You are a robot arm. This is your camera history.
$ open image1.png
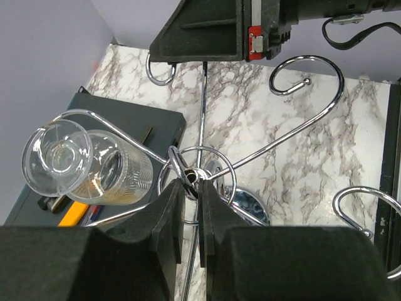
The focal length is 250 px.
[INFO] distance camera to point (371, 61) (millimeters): 516
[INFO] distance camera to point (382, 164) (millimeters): 459
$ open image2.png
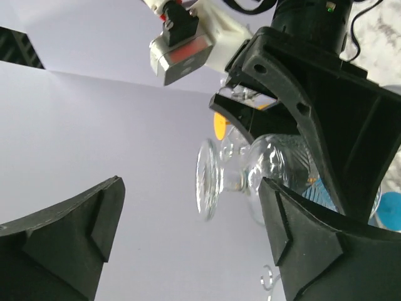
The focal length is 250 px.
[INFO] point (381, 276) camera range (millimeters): 56
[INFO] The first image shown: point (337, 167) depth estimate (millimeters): 472
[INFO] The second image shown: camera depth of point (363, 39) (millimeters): 606
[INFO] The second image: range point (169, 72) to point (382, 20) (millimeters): 630
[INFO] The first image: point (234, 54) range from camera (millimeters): 172
